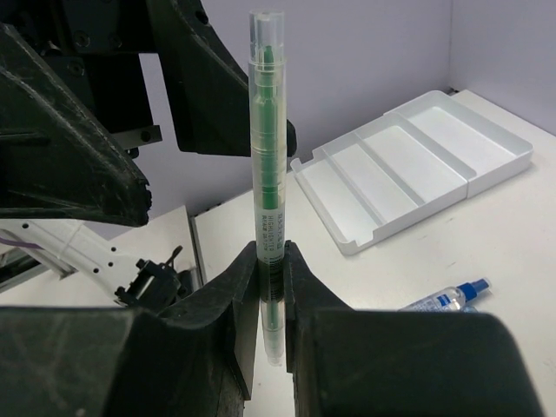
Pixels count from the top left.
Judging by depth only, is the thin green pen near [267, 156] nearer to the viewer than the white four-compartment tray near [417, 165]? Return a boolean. True
